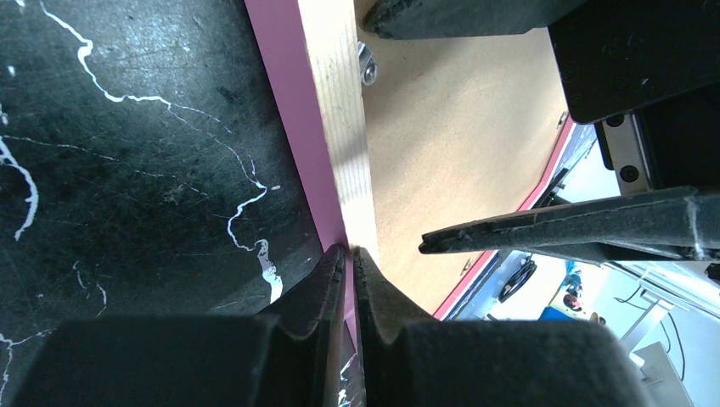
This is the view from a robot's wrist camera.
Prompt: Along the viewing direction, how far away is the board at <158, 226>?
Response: Roughly 9.6 centimetres.

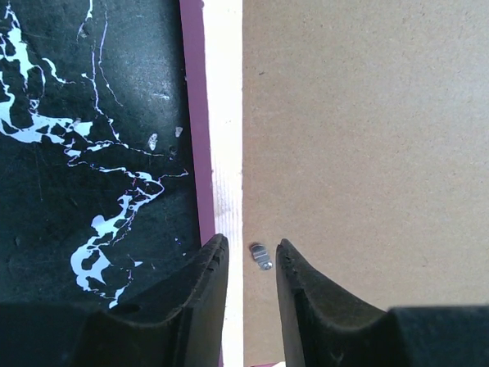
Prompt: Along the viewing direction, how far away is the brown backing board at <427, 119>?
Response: Roughly 19.0 centimetres.

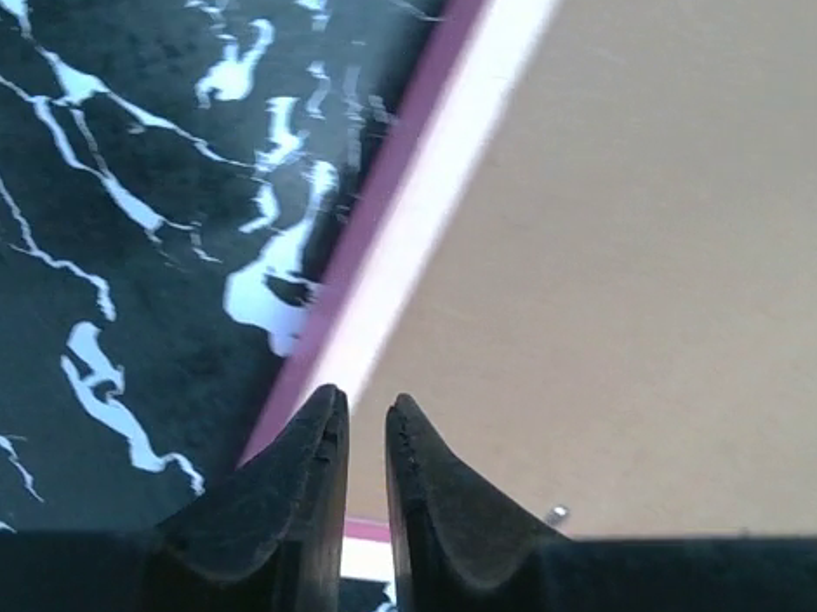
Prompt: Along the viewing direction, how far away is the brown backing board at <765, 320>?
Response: Roughly 25.5 centimetres.

